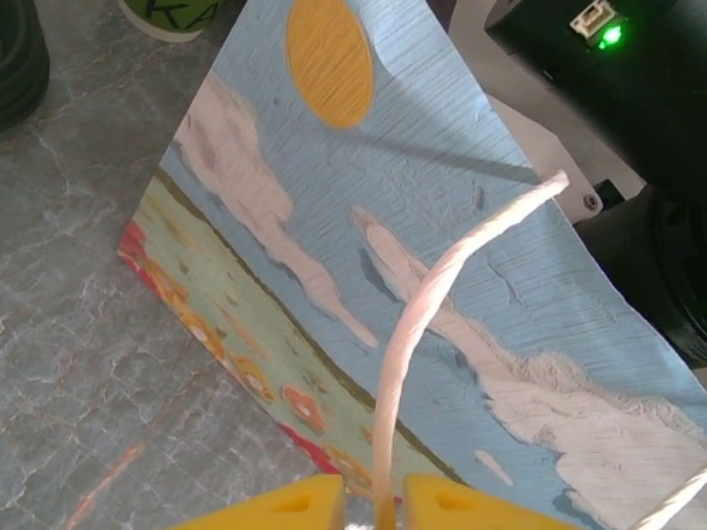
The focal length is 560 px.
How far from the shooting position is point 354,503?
0.358 m

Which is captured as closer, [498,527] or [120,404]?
[498,527]

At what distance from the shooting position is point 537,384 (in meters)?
0.151

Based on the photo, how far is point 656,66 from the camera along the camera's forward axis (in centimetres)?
10.2

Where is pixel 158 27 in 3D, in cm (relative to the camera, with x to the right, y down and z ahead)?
(-12.5, -15.2, 36.6)

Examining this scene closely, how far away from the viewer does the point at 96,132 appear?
0.342 meters

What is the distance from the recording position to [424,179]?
132 mm

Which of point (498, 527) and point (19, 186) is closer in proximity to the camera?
point (498, 527)

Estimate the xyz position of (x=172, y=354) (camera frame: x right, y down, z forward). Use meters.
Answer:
(-0.106, 0.053, 0.329)

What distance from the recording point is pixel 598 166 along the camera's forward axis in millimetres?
238

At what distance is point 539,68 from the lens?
0.115m

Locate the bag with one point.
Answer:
[487, 320]

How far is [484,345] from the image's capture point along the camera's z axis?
0.510 ft

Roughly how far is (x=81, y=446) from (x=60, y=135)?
0.585 feet

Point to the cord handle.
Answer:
[408,348]

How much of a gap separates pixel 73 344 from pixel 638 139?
29.2cm

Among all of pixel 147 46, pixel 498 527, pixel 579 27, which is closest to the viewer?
pixel 498 527

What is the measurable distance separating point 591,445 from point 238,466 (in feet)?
0.767

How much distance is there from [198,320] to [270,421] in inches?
3.24
